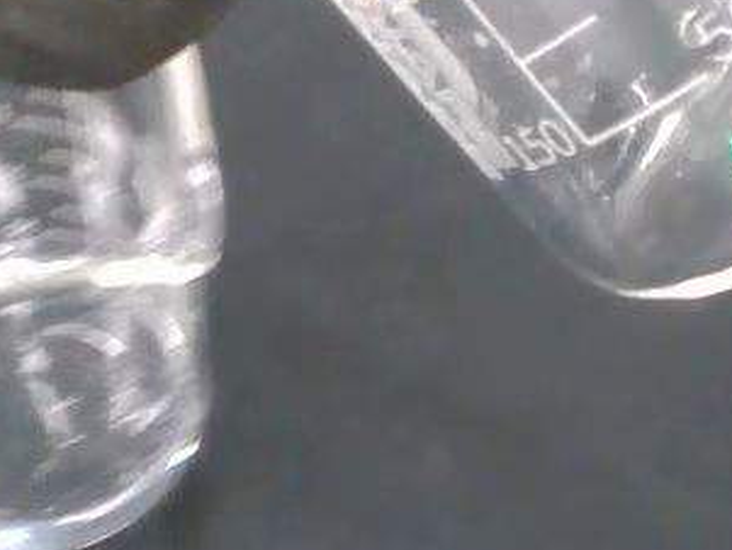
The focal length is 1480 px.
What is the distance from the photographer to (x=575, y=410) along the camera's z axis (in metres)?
0.313

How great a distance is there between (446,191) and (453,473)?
7.2 cm

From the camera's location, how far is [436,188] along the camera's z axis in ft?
1.128

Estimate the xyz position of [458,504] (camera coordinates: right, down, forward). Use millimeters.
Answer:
(19, 47, 300)

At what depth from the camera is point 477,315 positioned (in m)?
0.325

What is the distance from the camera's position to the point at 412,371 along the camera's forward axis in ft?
1.040

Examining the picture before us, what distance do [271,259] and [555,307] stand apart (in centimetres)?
6.4

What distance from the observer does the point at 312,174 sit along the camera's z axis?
344 millimetres

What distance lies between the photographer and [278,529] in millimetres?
295

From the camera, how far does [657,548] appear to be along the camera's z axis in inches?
11.69

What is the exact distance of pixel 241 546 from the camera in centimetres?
29.3

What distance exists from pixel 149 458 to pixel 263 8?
130 millimetres

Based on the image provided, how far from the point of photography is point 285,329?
12.63 inches

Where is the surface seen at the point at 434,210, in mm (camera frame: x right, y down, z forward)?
(16, -15, 340)

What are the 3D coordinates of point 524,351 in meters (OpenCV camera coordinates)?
(0.034, 0.017, 0.321)

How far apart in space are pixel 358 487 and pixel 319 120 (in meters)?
0.095

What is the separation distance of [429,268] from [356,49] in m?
0.065
